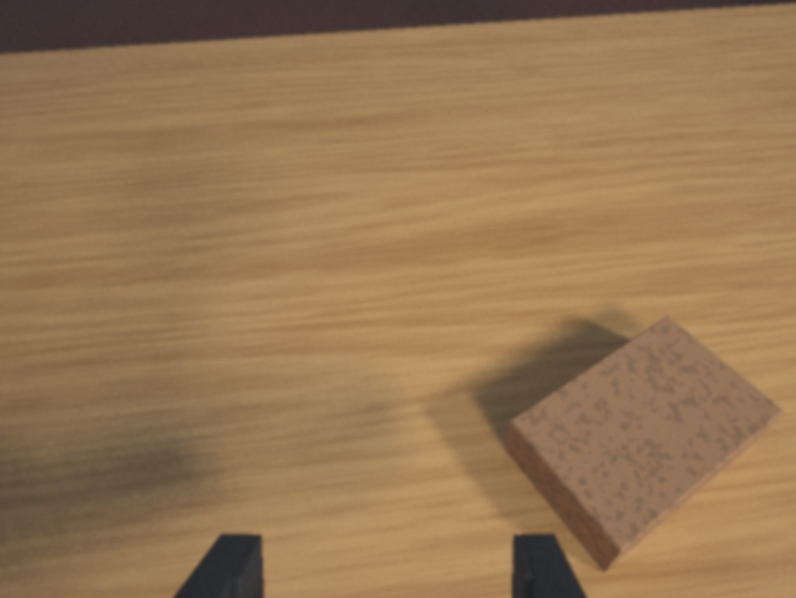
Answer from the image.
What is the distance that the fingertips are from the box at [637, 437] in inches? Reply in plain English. 5.1 inches in a straight line.
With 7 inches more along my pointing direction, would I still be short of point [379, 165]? Yes
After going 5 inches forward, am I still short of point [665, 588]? No
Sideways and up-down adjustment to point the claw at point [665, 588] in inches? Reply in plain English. You'd go 4.1 inches right and 2.3 inches down.
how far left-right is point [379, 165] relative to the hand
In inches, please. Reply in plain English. From here, 1.0 inches left.
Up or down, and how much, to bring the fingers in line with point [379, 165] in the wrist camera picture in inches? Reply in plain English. Nudge it 4.7 inches up.
